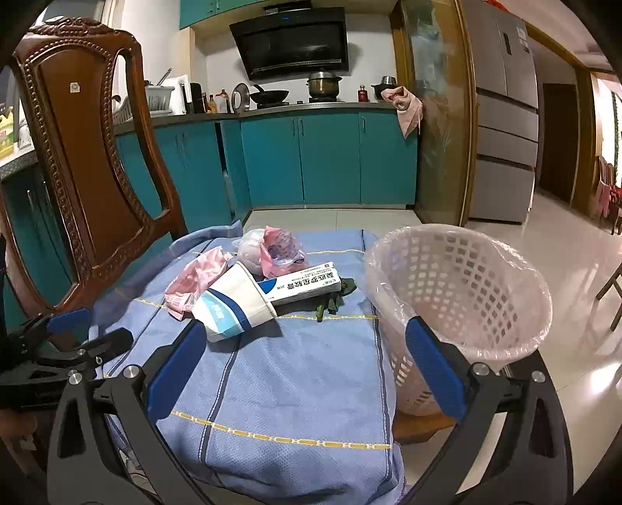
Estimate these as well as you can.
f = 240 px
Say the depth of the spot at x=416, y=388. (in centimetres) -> approximately 25.5 centimetres
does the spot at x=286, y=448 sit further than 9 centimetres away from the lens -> yes
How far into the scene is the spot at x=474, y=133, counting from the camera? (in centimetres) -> approximately 74.3 centimetres
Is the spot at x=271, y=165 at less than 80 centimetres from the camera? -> no
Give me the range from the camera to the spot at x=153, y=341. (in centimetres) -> approximately 26.2 centimetres
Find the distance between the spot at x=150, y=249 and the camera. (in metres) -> approximately 0.447 metres
